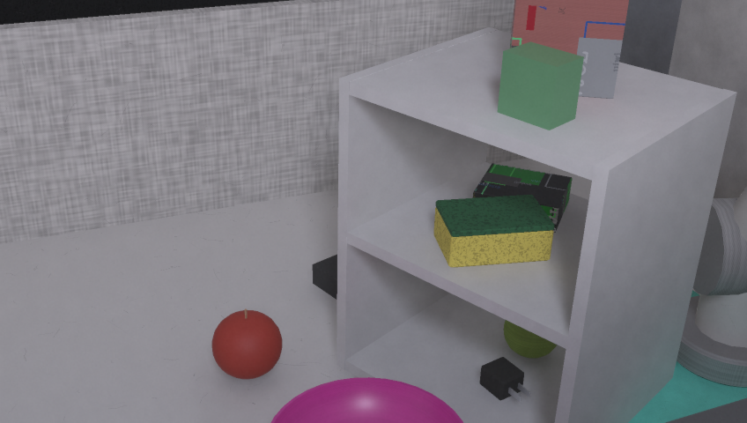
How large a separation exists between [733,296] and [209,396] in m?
0.557

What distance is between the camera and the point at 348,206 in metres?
0.897

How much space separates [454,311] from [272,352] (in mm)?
236

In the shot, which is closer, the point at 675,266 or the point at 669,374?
the point at 675,266

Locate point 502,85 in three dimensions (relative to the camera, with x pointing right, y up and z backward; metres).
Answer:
(0.108, 0.106, -0.766)

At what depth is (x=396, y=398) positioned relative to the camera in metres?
0.905

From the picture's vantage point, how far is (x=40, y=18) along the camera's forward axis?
11.774 feet

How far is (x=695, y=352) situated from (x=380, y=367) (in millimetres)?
339

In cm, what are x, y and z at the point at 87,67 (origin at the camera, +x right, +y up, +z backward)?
(-35.8, 18.0, -114.8)

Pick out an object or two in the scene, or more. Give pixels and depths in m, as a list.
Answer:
- block (540, 85): 0.739 m

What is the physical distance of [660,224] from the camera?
80.3 centimetres

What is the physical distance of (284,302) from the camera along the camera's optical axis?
1103 mm

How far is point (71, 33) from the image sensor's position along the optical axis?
1122 mm

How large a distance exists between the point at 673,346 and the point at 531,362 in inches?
5.80

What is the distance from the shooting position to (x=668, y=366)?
0.964 meters

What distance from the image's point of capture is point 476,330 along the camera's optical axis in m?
1.038

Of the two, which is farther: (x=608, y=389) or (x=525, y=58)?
(x=608, y=389)

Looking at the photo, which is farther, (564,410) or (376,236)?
(376,236)
